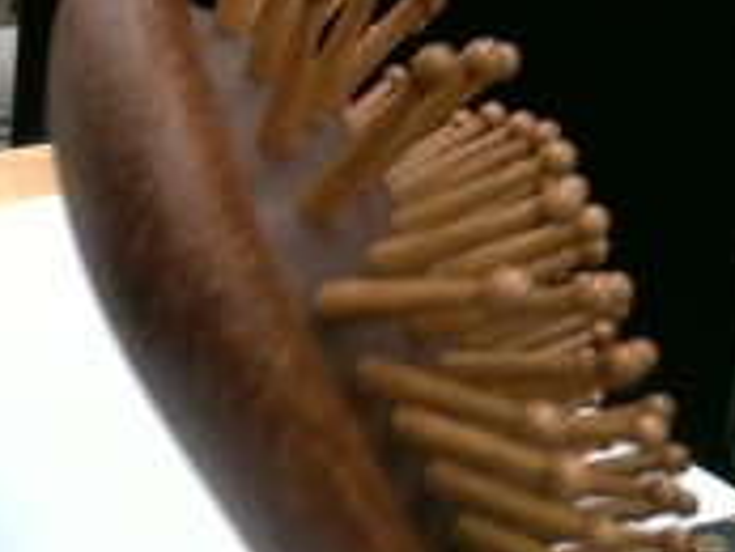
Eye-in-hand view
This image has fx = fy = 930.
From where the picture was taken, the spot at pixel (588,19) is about 123 cm away.
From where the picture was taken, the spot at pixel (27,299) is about 43 cm away.
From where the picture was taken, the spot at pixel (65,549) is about 31 cm away.
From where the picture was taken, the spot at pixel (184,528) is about 34 cm away.
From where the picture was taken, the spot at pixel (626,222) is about 127 cm away.
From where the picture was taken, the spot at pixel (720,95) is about 116 cm away.
